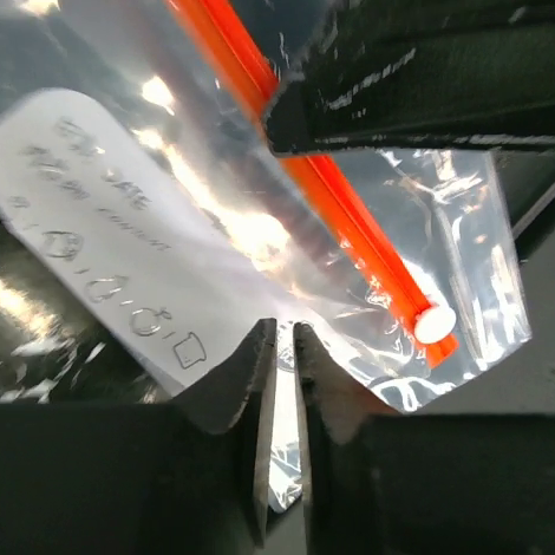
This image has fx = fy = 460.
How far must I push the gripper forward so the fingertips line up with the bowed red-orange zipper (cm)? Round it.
3
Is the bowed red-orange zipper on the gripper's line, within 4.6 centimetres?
no
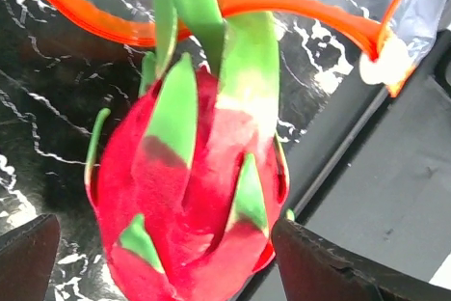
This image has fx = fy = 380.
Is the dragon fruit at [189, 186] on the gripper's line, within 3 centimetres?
yes
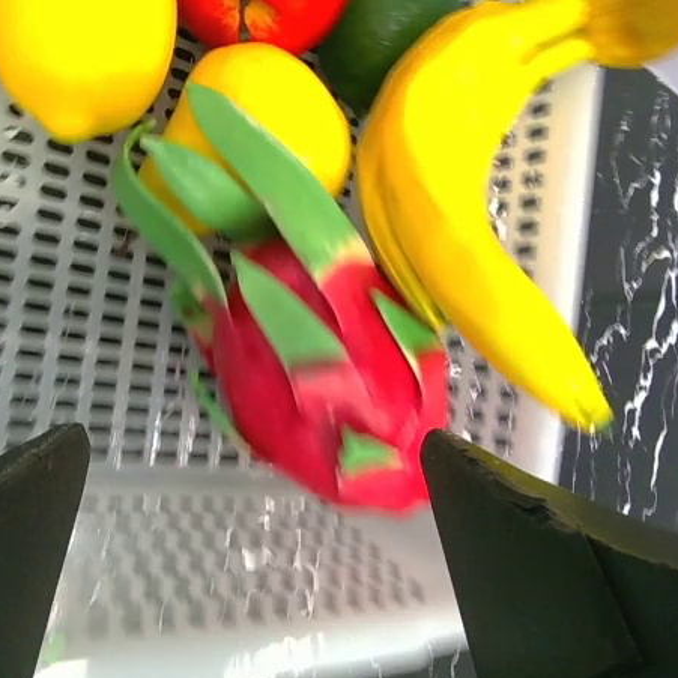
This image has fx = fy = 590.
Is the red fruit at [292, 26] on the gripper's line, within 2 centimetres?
no
